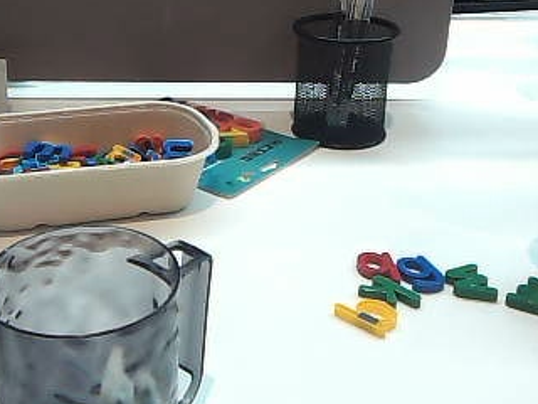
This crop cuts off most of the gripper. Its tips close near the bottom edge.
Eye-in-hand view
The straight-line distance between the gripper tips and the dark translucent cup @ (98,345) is seventeen centimetres.
